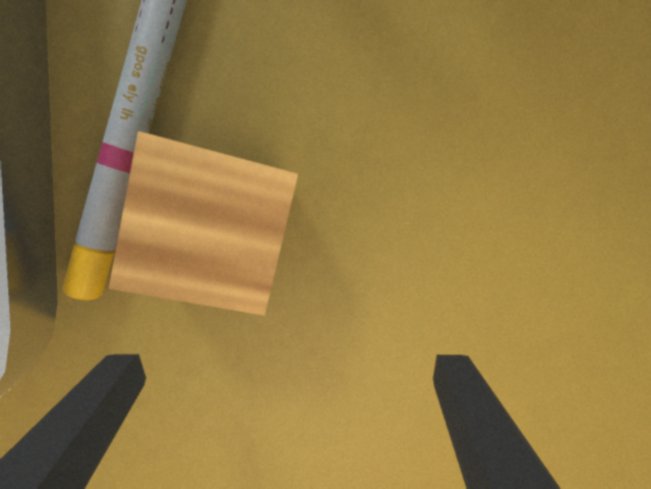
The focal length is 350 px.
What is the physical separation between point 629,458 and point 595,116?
5.88 inches

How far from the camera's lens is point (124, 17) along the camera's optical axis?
0.10 meters

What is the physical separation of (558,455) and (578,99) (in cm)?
14.3

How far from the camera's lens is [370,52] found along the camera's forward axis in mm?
110

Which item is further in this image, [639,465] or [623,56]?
[639,465]

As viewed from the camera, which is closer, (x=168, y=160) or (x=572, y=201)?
(x=168, y=160)

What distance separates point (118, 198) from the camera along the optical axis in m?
0.10

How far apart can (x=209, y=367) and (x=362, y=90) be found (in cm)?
10.1

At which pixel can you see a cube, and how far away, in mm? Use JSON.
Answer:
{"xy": [200, 226], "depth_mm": 76}

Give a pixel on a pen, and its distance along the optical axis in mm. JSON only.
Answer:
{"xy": [121, 146], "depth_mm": 92}

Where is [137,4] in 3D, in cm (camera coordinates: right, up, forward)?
(-5.1, 6.5, 9.6)

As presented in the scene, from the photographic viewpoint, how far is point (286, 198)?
0.08 metres

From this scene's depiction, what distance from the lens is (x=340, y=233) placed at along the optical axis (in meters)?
0.12

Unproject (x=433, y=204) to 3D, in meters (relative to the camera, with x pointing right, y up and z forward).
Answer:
(0.037, 0.014, 0.122)

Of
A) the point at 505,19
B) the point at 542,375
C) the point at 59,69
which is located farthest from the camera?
the point at 542,375

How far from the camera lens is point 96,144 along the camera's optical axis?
9.9 centimetres

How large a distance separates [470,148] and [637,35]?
75 mm

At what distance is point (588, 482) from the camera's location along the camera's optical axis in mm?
155

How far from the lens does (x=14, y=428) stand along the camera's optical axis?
10.6 cm
